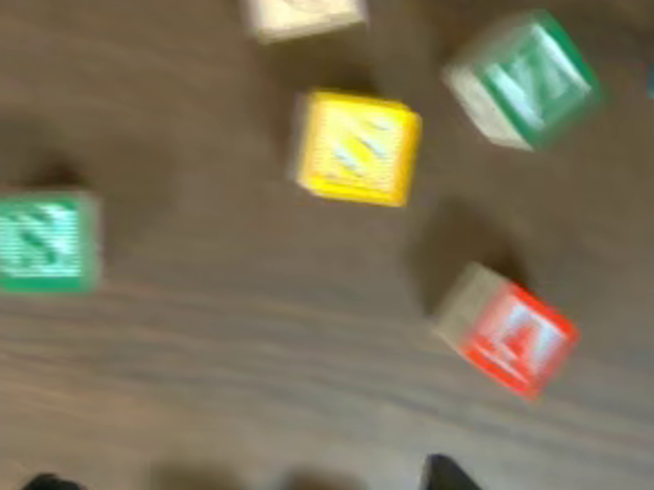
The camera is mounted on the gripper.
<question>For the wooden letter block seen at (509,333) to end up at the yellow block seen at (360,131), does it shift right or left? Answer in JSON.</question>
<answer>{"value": "left"}</answer>
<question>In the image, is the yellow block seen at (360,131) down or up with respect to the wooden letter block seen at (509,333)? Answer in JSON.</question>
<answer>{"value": "up"}</answer>
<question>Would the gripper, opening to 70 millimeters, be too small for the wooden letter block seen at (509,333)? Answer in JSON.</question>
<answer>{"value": false}</answer>
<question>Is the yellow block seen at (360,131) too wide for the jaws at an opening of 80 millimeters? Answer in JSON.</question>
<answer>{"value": false}</answer>
